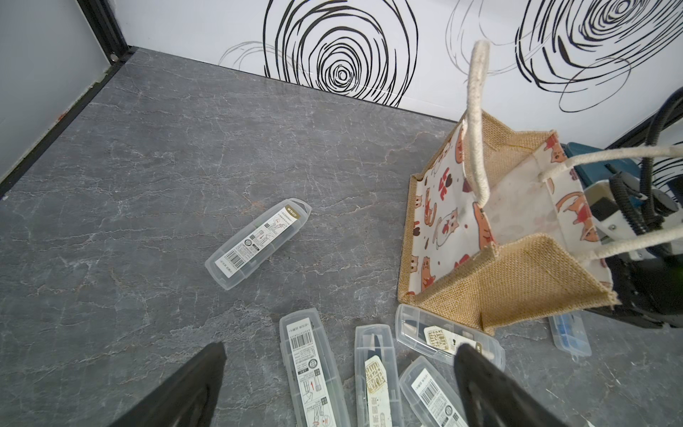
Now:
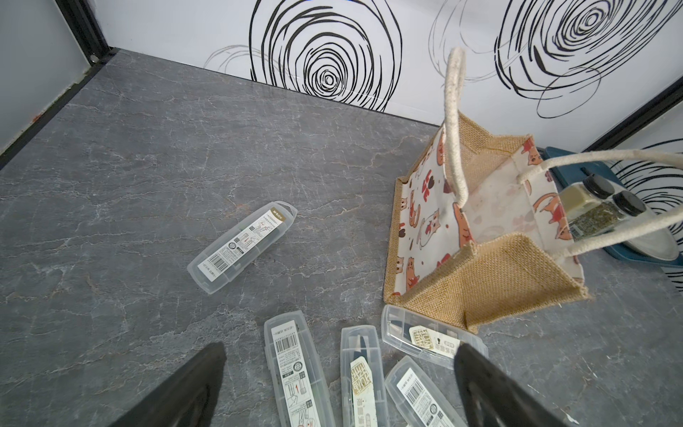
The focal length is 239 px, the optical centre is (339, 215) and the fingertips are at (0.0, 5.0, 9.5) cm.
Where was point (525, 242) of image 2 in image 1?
[549, 244]
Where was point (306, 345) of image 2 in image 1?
[321, 343]
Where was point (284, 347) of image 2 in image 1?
[299, 344]
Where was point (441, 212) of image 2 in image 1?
[460, 212]
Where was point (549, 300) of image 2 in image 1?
[573, 304]
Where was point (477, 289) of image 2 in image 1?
[495, 291]
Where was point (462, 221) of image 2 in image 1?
[483, 221]
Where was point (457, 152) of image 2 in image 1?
[480, 150]
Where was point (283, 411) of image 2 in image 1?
[299, 407]
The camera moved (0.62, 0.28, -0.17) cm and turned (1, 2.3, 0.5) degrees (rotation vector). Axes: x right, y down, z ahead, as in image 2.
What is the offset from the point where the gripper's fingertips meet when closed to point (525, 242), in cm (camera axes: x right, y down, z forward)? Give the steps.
In image 1: (549, 244)
Lens distortion: small
Corrected for the turn = (549, 244) rotated by (-1, -2.3, -0.5) degrees = (533, 245)
Parallax in x = 533 − 525 = 8 px, too small to triangulate
Estimated depth ≈ 21.9 cm
Right of the camera ≈ 17.1 cm
Down from the camera ≈ 2.3 cm
From the fingertips = (right, down, depth) − fingertips = (17.1, 2.3, 21.9) − (0.0, 5.0, 9.5) = (17.1, -2.7, 12.4) cm
Would the fingertips close on that exact spot? no
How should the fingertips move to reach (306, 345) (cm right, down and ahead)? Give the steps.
In image 1: (321, 343)
Lens distortion: small
Corrected for the turn = (321, 343) rotated by (-1, -2.3, -0.5) degrees = (312, 349)
Parallax in x = 312 − 306 = 6 px, too small to triangulate
Estimated depth ≈ 24.1 cm
Right of the camera ≈ -3.3 cm
Down from the camera ≈ 12.3 cm
From the fingertips = (right, down, depth) − fingertips = (-3.3, 12.3, 24.1) − (0.0, 5.0, 9.5) = (-3.3, 7.3, 14.6) cm
Would the fingertips close on that exact spot? no
